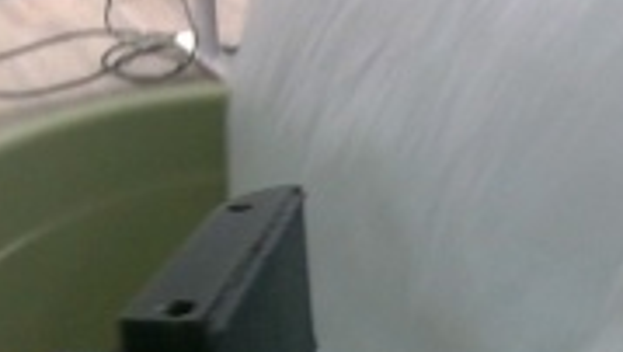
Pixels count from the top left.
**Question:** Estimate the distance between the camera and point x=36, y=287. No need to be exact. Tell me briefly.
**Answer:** Maybe 25 centimetres.

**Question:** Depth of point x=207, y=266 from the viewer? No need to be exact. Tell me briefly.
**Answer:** 9 centimetres, roughly.

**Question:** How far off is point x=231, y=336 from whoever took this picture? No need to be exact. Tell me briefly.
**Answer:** About 8 centimetres.

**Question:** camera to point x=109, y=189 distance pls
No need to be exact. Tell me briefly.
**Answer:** Roughly 27 centimetres.

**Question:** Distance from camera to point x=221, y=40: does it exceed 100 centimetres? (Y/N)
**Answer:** Y

